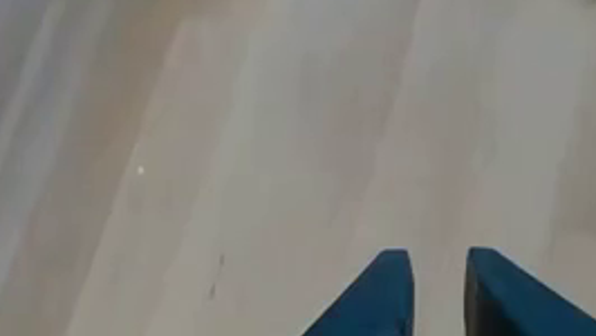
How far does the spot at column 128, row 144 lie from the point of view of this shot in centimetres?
43.1 centimetres.
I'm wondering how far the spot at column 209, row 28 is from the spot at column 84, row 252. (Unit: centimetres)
14.7 centimetres.
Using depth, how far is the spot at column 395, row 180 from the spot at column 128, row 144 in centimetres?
15.8 centimetres.
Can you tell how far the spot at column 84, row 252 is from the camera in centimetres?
42.0 centimetres.
